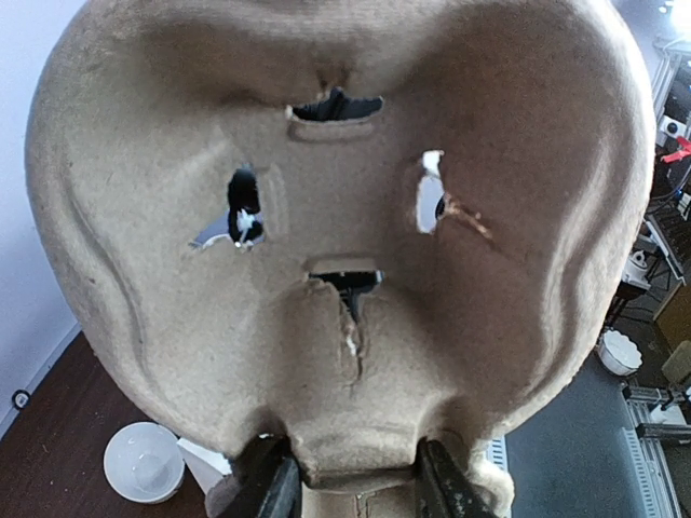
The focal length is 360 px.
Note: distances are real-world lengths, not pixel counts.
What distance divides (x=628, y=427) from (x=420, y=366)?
86.7 cm

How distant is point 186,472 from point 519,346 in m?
0.536

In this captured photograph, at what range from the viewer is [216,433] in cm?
7.3

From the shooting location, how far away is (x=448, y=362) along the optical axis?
8.0cm

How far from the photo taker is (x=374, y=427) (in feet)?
0.245

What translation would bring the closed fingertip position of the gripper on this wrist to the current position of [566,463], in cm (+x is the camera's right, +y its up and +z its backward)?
(39.2, -30.8, -43.9)

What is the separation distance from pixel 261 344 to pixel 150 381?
0.089 ft

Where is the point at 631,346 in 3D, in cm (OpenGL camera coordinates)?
(72.5, -20.3, -75.2)

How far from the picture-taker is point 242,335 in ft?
0.257

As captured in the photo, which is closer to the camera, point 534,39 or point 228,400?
point 534,39

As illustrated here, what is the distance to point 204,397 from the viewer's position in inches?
2.80

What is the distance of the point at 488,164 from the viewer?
0.062m

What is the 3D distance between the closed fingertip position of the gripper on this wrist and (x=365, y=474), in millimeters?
15

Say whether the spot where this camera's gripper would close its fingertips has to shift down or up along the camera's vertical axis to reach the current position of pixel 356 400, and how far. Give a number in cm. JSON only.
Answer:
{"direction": "up", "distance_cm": 2.5}

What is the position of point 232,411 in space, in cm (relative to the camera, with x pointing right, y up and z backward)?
(-2.8, -3.2, -7.5)

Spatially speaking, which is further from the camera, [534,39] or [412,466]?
[412,466]

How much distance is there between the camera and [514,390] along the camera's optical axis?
0.229 feet

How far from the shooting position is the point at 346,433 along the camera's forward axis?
0.245ft

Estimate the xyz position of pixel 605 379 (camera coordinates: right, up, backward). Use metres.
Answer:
(0.614, -0.269, -0.721)

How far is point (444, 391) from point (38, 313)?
72.1cm

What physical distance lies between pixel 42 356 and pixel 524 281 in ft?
2.547

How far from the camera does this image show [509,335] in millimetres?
68

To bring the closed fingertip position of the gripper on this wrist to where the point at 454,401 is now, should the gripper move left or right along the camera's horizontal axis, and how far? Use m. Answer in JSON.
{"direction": "right", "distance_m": 0.022}

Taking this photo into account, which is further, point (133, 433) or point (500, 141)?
point (133, 433)

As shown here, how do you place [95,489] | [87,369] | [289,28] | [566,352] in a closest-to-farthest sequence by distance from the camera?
[289,28]
[566,352]
[95,489]
[87,369]

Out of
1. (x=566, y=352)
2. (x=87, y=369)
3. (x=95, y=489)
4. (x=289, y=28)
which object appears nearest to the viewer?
(x=289, y=28)

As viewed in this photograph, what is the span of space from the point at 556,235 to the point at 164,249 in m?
0.069
